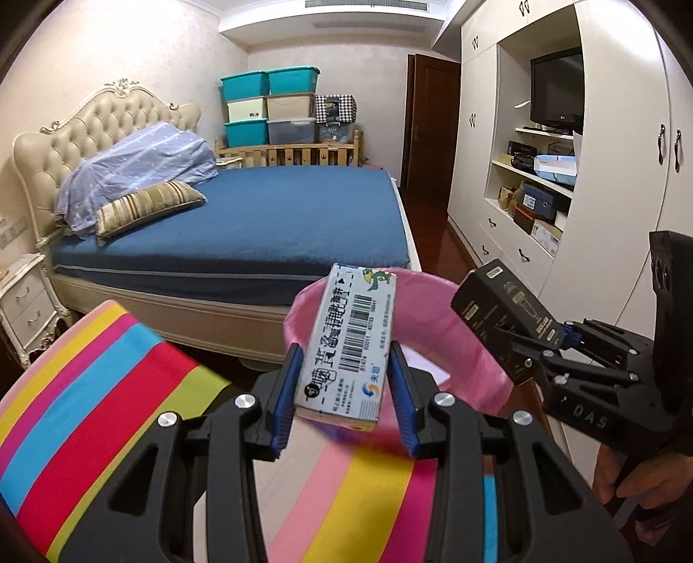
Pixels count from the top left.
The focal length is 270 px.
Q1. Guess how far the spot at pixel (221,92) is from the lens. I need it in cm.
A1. 252

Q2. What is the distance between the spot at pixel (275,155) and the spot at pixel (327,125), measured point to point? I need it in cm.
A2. 71

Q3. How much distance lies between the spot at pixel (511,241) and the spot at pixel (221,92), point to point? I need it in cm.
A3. 357

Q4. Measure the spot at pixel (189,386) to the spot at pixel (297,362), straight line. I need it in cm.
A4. 18

